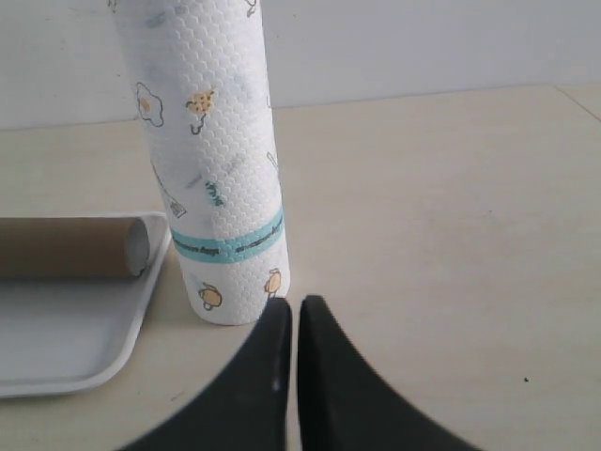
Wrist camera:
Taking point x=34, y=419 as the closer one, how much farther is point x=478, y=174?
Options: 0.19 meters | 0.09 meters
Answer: 0.19 meters
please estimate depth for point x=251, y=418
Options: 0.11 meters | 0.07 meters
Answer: 0.07 meters
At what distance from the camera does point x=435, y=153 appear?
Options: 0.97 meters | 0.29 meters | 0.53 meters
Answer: 0.53 meters
